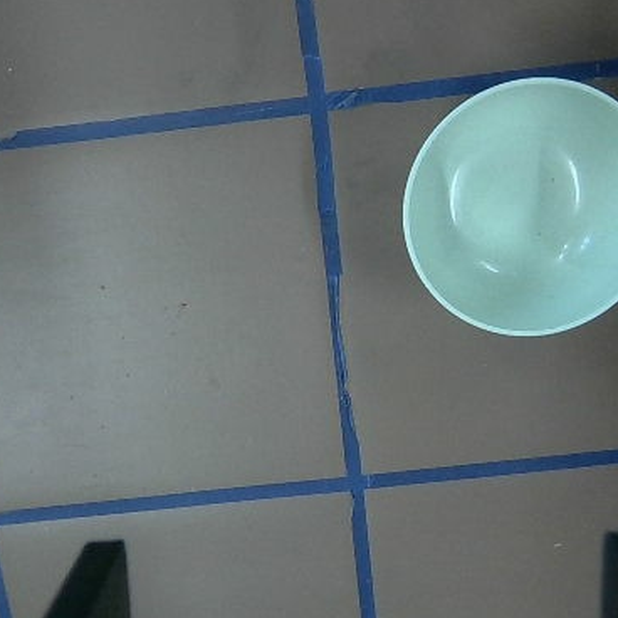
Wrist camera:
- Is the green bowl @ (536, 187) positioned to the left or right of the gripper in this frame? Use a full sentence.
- Measured against the claw, the green bowl @ (536, 187) lies right.
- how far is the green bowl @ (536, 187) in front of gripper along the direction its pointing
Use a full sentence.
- Depth-wise, along the approach, the green bowl @ (536, 187) lies in front of the fingers by 302 millimeters.
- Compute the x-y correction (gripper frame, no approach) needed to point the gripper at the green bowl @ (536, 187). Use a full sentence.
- To line the gripper up with the green bowl @ (536, 187) in its own frame, it should move 122 millimeters right and 74 millimeters up.
